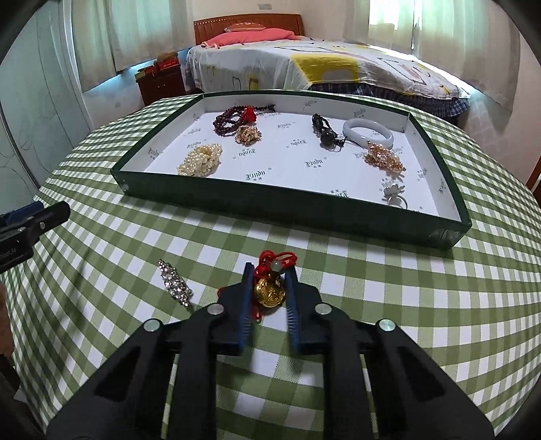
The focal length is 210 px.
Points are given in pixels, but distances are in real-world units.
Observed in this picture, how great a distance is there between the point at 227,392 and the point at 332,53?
0.762 meters

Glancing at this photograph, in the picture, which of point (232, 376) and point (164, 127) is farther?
point (164, 127)

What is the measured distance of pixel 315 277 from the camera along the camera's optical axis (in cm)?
12.6

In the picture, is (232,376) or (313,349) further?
(232,376)

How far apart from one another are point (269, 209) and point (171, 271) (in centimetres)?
8.2

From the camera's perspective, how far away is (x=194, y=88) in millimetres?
1869

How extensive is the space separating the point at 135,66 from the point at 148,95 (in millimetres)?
513

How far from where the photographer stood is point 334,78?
0.457m

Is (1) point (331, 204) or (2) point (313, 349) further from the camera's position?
(1) point (331, 204)

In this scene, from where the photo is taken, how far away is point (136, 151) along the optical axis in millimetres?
196

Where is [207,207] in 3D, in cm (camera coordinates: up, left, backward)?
(0.9, 5.1, -16.7)

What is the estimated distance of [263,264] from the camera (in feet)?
0.381

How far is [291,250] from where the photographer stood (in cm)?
14.0

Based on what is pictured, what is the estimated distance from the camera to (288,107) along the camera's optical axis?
0.905 ft

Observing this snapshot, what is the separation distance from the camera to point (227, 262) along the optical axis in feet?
0.449

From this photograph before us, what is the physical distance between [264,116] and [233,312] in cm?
27.0

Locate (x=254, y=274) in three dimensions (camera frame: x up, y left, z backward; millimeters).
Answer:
(-31, 9, -111)

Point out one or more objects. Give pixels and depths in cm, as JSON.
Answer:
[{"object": "shallow dark green tray", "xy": [304, 210], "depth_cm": 13.7}, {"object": "tabletop", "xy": [439, 304], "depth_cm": 10.1}, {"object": "rhinestone brooch", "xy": [174, 283], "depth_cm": 12.3}]
